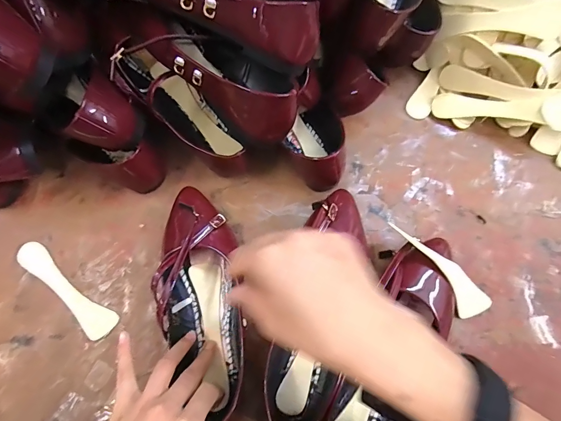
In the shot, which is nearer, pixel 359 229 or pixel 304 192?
pixel 359 229

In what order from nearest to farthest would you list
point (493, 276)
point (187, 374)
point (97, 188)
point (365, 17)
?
point (187, 374) → point (365, 17) → point (493, 276) → point (97, 188)

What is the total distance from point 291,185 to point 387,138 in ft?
0.449

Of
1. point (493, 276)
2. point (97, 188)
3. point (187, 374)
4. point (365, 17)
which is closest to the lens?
point (187, 374)

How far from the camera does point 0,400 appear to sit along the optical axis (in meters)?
0.354

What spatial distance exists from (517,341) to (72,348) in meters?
0.475

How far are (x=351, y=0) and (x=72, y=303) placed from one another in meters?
0.435

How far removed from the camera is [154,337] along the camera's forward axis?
0.374m

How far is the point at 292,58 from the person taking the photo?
13.61 inches

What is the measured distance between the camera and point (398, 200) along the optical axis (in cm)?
41.1

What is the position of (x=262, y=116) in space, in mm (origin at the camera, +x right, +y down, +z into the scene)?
(-18, -95, 346)

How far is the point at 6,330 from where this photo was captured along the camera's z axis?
37.7cm

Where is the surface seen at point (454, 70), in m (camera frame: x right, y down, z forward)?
(0.216, -0.174, 0.426)

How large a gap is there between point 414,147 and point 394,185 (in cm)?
5.8

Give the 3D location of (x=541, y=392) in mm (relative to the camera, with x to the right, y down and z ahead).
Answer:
(257, 179, 338)

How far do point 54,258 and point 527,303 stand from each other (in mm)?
531

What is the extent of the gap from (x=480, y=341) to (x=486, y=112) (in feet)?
0.881

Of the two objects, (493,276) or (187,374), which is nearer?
(187,374)

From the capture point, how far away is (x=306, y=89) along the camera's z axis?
1.200 ft

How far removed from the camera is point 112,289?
393mm

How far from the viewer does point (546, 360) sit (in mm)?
350

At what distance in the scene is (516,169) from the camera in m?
0.419
